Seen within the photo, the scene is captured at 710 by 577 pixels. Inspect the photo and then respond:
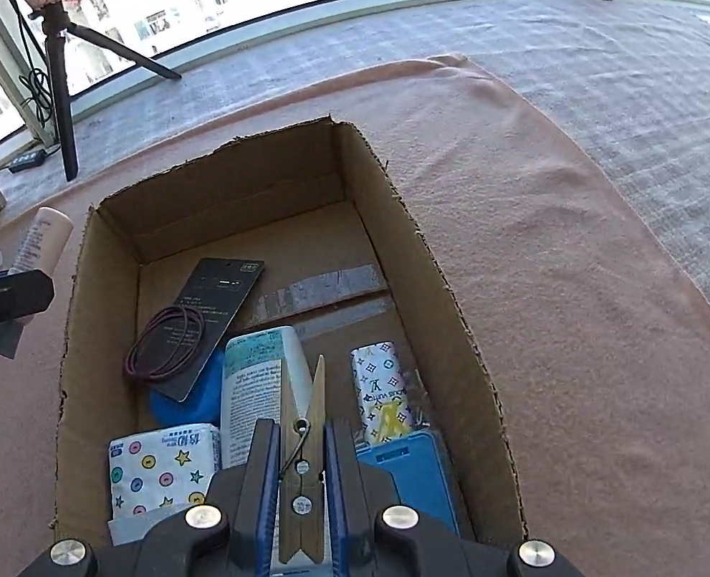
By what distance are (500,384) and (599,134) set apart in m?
0.25

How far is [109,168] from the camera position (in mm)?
376

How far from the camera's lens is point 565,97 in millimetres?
358

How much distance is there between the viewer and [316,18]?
0.51 m

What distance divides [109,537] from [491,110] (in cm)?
39.3

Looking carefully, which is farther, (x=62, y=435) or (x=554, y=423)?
(x=554, y=423)

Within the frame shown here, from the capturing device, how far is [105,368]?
20.4 centimetres

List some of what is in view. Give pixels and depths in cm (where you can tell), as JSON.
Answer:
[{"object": "hair tie", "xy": [167, 351]}, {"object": "box", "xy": [443, 308], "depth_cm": 17.2}, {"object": "patterned pack", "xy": [163, 466], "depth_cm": 16.5}, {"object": "dark card", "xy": [213, 301], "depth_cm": 24.2}, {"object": "wooden clothespin", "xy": [305, 466], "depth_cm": 11.0}, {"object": "white bottle", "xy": [260, 387], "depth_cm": 18.5}]

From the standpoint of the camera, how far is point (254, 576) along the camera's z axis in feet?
0.20

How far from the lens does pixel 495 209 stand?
0.28 metres

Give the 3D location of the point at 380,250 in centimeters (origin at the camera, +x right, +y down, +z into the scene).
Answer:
(1.4, -2.1, 25.0)

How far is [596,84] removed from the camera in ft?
1.22

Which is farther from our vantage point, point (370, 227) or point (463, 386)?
point (370, 227)

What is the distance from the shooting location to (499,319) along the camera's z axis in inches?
9.08

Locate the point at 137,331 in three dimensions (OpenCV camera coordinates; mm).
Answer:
(-134, 26, 249)

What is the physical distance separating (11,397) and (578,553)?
36.0 centimetres

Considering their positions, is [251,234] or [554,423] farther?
[251,234]

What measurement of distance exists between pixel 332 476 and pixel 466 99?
0.35 m
